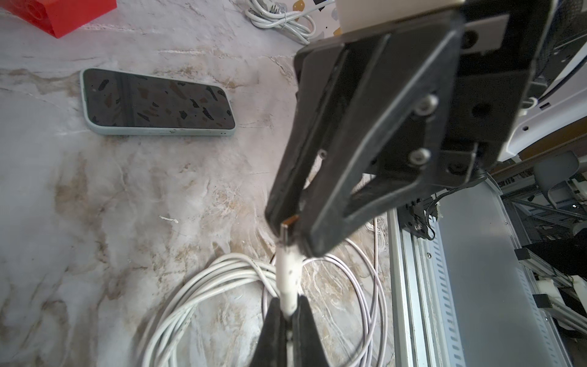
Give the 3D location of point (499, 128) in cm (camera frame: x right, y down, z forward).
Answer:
(8.6, -2.4, 8.4)

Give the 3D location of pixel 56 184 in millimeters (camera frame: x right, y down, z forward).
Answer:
(-194, -5, 170)

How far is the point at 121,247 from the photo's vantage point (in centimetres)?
17.4

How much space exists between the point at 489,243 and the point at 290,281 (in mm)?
717

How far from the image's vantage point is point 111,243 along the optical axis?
0.563 feet

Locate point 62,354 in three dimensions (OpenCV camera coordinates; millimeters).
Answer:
(-152, 101, 136)

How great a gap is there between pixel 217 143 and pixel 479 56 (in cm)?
24.6

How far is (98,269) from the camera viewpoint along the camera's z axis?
0.162 metres

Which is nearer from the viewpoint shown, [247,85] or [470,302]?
[247,85]

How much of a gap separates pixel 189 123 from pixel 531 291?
88.7 cm

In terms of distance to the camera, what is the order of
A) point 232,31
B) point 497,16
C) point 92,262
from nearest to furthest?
1. point 497,16
2. point 92,262
3. point 232,31

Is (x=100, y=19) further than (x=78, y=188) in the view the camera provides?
Yes

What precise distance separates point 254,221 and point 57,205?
0.545ft

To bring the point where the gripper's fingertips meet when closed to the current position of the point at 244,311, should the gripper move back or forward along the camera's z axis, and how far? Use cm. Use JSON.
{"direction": "forward", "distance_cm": 10.3}

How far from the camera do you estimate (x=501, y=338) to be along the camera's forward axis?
39.2cm

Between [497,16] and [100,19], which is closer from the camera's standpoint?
[497,16]

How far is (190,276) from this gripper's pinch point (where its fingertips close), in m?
0.134

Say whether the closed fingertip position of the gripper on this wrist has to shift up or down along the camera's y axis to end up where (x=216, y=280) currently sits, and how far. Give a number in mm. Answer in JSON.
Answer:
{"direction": "down", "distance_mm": 28}

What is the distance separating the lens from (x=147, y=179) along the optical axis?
8.07 inches

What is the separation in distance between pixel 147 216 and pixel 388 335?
31.3cm

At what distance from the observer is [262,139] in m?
0.301

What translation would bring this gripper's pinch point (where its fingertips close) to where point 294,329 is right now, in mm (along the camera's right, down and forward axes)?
(1, -4, -22)

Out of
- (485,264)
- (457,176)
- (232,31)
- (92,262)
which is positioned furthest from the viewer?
(485,264)

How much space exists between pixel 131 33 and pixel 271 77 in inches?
7.94

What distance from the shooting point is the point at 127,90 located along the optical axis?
22.2cm

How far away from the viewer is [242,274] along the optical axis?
206 millimetres

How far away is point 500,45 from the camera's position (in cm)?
7.4
